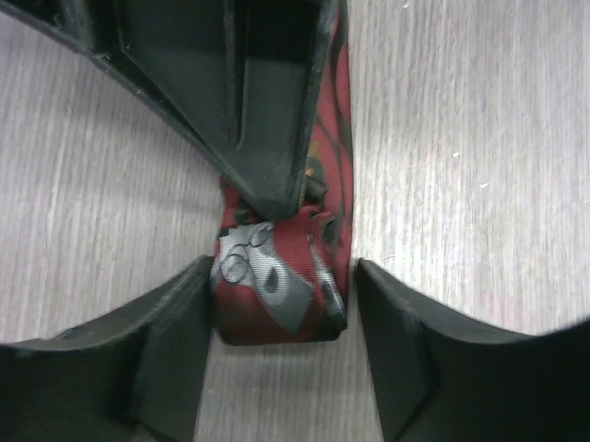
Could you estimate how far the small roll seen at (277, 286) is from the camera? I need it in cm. 11.9 centimetres
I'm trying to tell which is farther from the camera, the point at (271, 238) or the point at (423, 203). the point at (423, 203)
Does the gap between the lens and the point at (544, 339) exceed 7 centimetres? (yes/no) no
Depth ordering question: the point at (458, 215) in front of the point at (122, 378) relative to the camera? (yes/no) no
